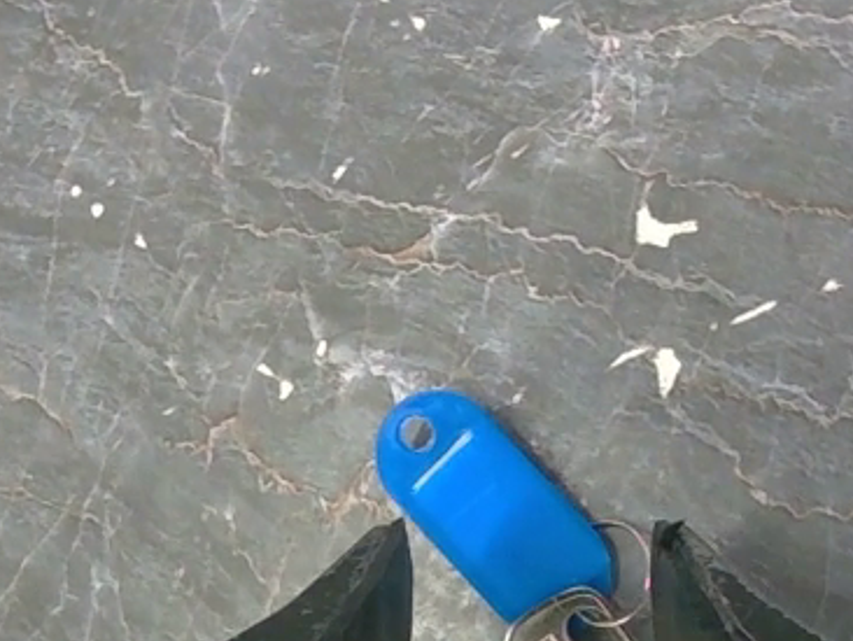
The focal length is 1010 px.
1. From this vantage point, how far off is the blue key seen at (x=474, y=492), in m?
~0.169 m
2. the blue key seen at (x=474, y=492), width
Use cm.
~2.2 cm
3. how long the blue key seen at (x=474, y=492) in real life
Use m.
~0.043 m
